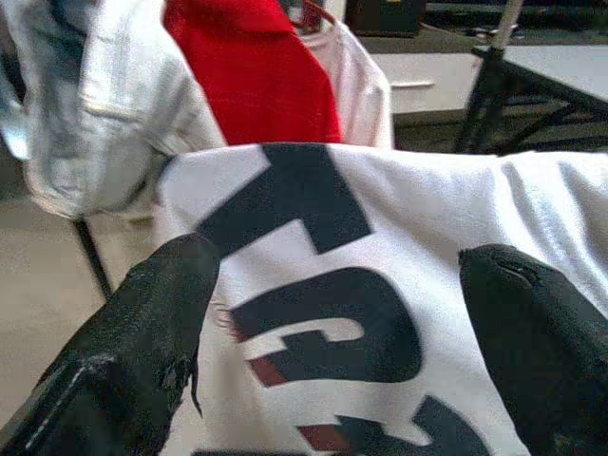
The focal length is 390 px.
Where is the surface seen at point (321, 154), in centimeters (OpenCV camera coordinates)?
(0.6, -3.1, 16.4)

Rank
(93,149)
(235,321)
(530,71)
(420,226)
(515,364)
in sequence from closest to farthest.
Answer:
(515,364) → (420,226) → (235,321) → (93,149) → (530,71)

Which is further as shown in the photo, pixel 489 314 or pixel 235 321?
pixel 235 321

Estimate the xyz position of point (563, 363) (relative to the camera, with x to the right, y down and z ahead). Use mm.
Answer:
(43, 22, 64)

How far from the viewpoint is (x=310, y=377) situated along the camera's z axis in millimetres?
202

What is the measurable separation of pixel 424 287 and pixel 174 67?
1.162ft

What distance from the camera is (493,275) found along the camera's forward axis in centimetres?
8.6

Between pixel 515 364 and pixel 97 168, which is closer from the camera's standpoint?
pixel 515 364

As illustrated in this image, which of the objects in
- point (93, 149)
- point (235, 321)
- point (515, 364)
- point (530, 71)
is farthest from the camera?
point (530, 71)

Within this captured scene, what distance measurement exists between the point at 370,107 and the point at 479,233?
0.385 meters

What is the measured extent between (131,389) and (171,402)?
0.046 feet

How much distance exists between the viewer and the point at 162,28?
1.303 feet

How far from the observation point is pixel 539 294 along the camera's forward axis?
72 millimetres

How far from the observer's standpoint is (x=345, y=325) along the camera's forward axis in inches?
7.14

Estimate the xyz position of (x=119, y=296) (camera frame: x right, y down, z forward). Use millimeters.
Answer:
(-34, 12, 69)

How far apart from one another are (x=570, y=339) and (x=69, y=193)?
55.0 centimetres

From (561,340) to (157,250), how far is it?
8.2 cm

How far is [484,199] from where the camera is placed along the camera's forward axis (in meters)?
0.134

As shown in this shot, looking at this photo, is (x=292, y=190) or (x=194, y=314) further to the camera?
(x=292, y=190)

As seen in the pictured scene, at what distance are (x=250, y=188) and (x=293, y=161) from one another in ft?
0.092

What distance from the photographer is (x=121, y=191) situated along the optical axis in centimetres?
49.5

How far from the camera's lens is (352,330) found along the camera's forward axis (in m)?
0.180

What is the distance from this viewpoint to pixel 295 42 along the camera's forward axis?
0.449m
